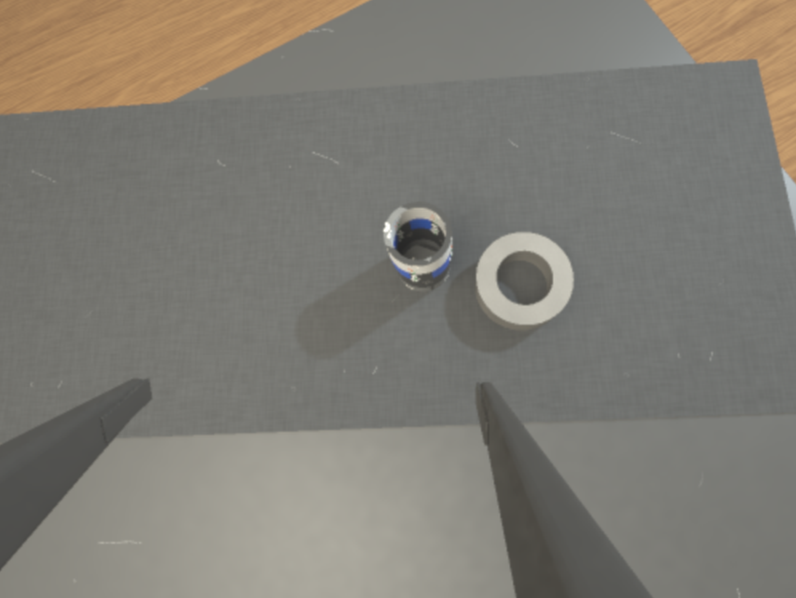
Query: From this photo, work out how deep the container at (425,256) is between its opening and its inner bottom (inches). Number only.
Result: 2.1
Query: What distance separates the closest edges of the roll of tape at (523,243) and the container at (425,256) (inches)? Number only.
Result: 0.6
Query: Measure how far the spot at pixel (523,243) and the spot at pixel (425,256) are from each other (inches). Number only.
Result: 2.3
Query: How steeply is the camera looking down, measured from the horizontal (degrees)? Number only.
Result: 76
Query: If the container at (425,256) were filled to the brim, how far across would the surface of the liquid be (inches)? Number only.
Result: 1.1
